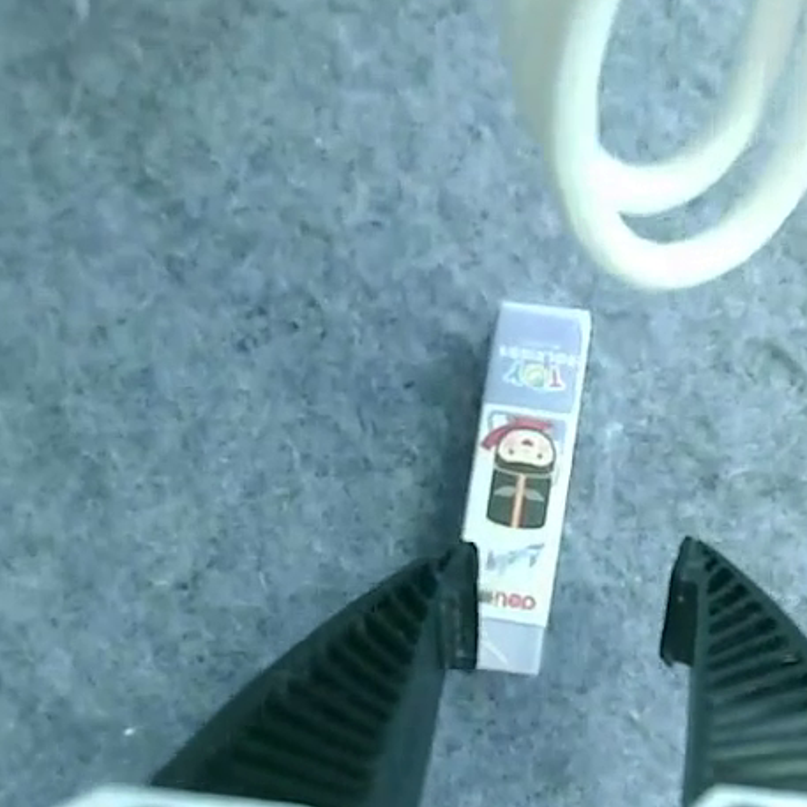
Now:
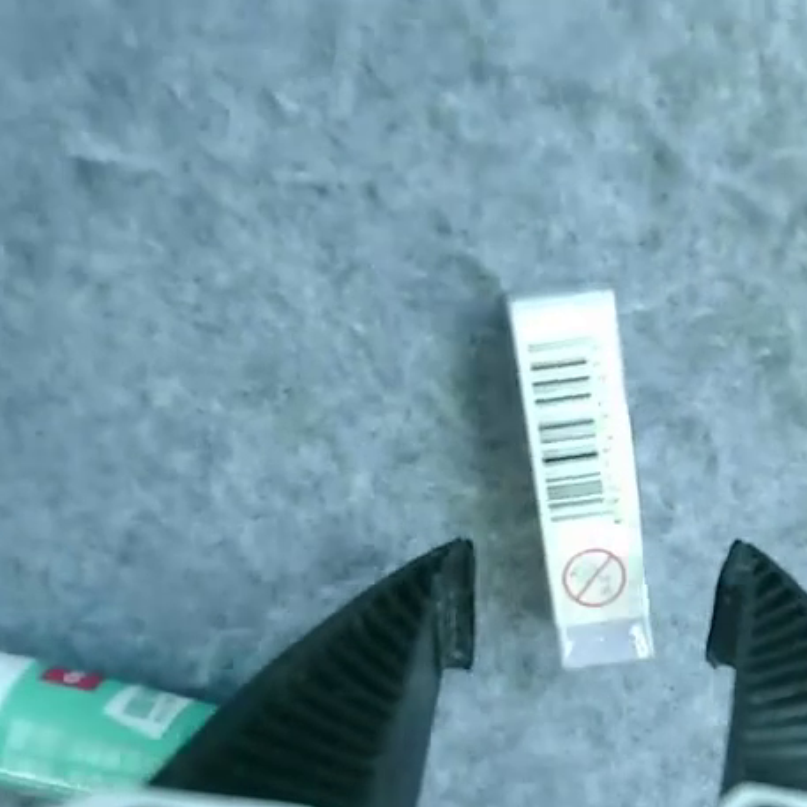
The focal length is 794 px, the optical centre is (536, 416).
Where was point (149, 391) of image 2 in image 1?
[453, 805]
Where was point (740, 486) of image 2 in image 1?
out of view
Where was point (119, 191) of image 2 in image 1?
hidden
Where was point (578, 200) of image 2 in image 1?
[800, 565]
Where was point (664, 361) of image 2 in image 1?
out of view
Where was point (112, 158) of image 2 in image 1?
hidden
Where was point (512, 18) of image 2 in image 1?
[718, 435]
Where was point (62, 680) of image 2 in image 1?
out of view
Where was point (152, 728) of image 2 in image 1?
out of view
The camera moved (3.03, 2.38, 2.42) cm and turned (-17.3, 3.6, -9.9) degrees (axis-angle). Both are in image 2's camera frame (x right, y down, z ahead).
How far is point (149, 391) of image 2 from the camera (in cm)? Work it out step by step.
Same point in image 1: (453, 805)
Lens distortion: small
Without the rotation = (453, 805) rotated by (17.3, -3.6, 9.9) degrees = (371, 520)
Shift in x = 371 - 149 = 222 px
Pixels from centre = 371 - 536 = -165 px
Depth = (focal length * move right - pixels from centre * move ahead) / shift = (794 * 3.03 - (-165) * 2.42) / 222 = (2405.82 - (-399.3)) / 222 = 2805.12 / 222 = 12.6 cm
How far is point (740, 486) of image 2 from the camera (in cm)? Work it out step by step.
Same point in image 1: out of view, so can't triangulate
Depth: about 14.1 cm
